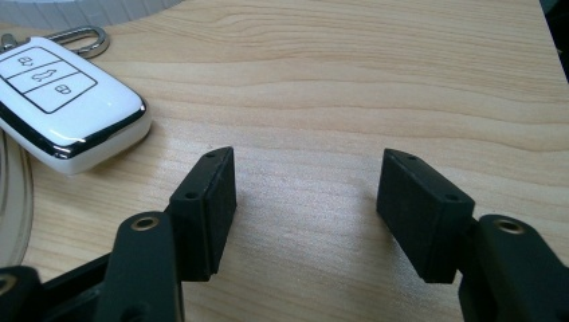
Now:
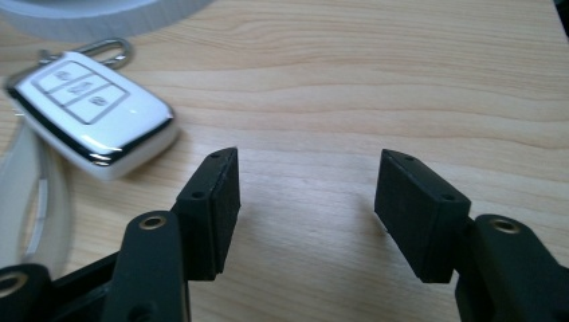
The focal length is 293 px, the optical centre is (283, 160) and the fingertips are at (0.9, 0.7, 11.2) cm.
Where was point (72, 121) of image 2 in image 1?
[31, 109]
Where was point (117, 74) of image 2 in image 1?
[88, 63]
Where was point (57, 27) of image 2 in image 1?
[28, 13]
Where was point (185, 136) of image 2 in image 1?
[159, 129]
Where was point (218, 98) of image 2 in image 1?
[196, 92]
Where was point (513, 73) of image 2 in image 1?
[499, 74]
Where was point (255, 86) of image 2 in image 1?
[236, 80]
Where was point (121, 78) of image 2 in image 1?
[92, 67]
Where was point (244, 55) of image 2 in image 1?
[227, 48]
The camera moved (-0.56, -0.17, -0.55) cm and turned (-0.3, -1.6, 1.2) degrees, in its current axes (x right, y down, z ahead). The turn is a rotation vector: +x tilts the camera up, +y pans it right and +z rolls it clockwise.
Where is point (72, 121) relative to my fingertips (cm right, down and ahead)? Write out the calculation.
Same point in image 1: (31, 109)
Lens distortion: small
With the camera's turn undone = (31, 109) rotated by (0.3, 1.6, -1.2) degrees = (44, 114)
Disparity in x = 44 - 72 = -28 px
Pixels from centre = 44 - 283 = -239 px
Depth = (focal length × move right - pixels from centre × move ahead) / disparity = (293 × (-0.56) - (-239) × (-0.55)) / (-28) = (-164.08 - 131.45) / (-28) = -295.53 / (-28) = 10.6 cm
Right of the camera = (x - centre x) × depth / focal length = (72 - 283) × 10.6 / 293 = -7.6 cm
Down from the camera = (y - centre y) × depth / focal length = (121 - 160) × 10.6 / 293 = -1.4 cm
From the fingertips = (right, down, depth) - fingertips = (-7.6, -1.4, 10.6) - (0.9, 0.7, 11.2) = (-8.5, -2.1, -0.6) cm
Is that point where the fingertips would close? no
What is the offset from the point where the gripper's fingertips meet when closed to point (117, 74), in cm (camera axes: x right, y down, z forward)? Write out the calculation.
Same point in image 1: (88, 63)
Lens distortion: small
With the camera's turn undone = (88, 63) rotated by (0.3, 1.6, -1.2) degrees = (97, 67)
Disparity in x = 97 - 117 = -20 px
Pixels from centre = 97 - 283 = -186 px
Depth = (focal length × move right - pixels from centre × move ahead) / disparity = (293 × (-0.56) - (-186) × (-0.55)) / (-20) = (-164.08 - 102.3) / (-20) = -266.38 / (-20) = 13.3 cm
Right of the camera = (x - centre x) × depth / focal length = (117 - 283) × 13.3 / 293 = -7.5 cm
Down from the camera = (y - centre y) × depth / focal length = (74 - 160) × 13.3 / 293 = -3.9 cm
From the fingertips = (right, down, depth) - fingertips = (-7.5, -3.9, 13.3) - (0.9, 0.7, 11.2) = (-8.4, -4.6, 2.1) cm
Is that point where the fingertips would close? no
